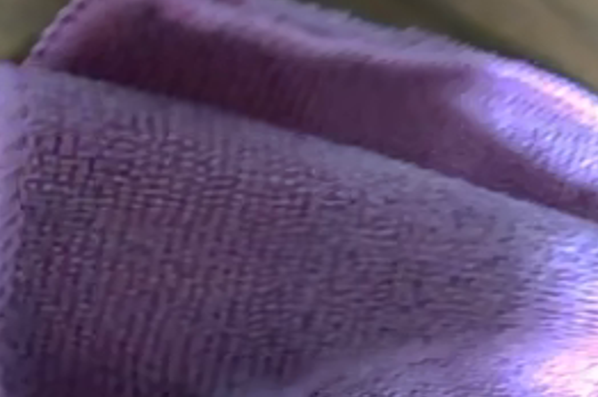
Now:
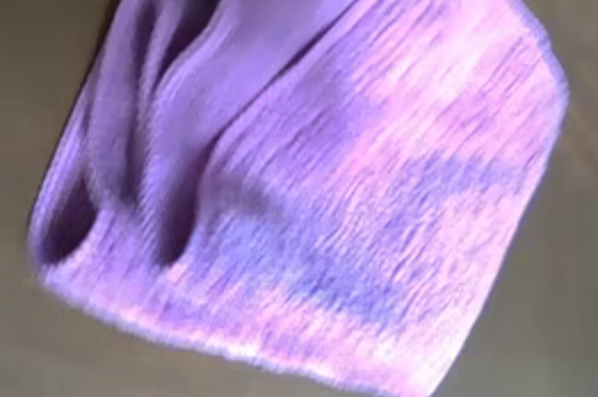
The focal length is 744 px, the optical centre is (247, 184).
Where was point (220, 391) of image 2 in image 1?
out of view
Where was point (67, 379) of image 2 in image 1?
out of view
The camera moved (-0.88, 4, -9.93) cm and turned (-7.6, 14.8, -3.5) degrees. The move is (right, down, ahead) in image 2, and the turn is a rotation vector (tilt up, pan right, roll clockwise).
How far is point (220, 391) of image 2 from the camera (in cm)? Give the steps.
Same point in image 1: out of view, so can't triangulate
Depth by eye ≈ 24.1 cm
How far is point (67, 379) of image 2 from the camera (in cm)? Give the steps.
Same point in image 1: out of view, so can't triangulate
Depth by eye ≈ 20.5 cm
